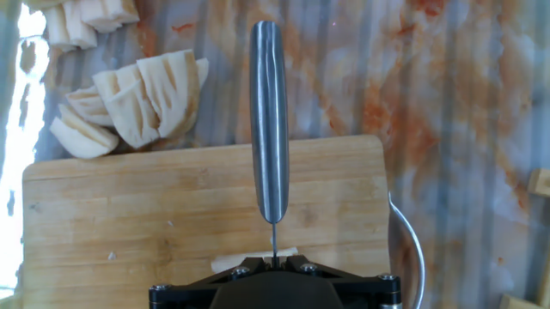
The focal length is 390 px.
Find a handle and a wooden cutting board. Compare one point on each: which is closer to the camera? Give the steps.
Handle: at (268, 89), depth: about 16.1 cm
Wooden cutting board: at (157, 207), depth: about 35.6 cm
Compare the depths: 16.1 < 35.6
Closer: handle
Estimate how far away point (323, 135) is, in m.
0.370
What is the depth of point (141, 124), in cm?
35.1
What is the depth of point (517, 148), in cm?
35.5
